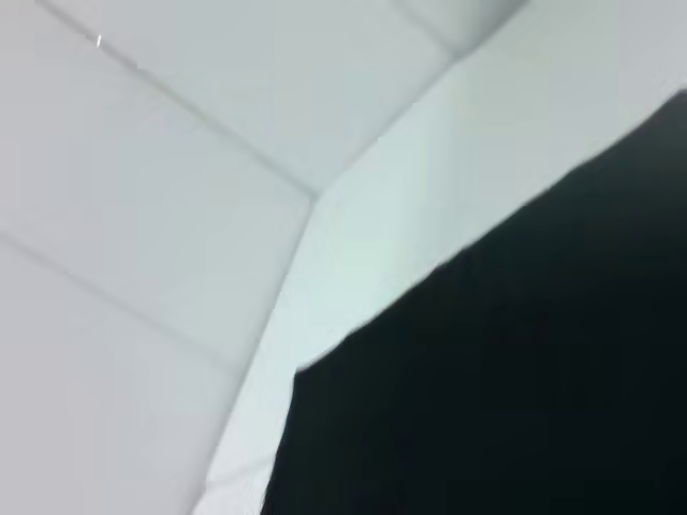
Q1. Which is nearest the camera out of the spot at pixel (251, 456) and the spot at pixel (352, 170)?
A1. I'd say the spot at pixel (251, 456).

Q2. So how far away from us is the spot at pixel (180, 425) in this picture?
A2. Looks like 36.4 inches.

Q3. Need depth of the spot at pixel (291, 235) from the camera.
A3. 46.5 inches or so.

